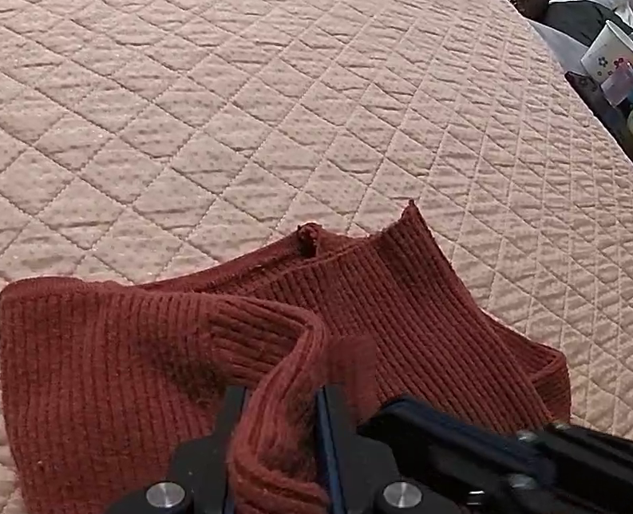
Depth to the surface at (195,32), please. About 27.3 centimeters
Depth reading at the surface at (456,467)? About 12.5 centimeters
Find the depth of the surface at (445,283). About 21.6 centimeters
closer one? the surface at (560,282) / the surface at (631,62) The surface at (560,282)
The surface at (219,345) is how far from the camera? About 15.3 centimeters
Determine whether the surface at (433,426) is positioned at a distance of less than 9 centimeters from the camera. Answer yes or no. No
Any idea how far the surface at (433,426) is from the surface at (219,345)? About 7.1 centimeters
